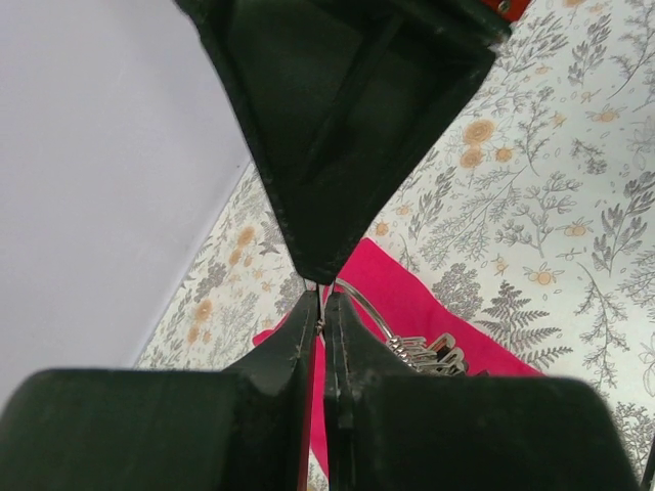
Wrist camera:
> Figure out whether point [212, 121] or point [544, 80] is nearer the camera.
point [544, 80]
> Which sits in front relative to the camera, point [28, 364] or point [567, 366]?
point [567, 366]
> distance point [28, 364] and point [212, 121]
[cm] Roughly is fine. Digits only.
52
> Which object has the greater depth, point [289, 148] or point [95, 53]?
point [95, 53]
> Looking at this photo, what's the depth of point [636, 30] in cm? Roughly is fine. Digits only.
45
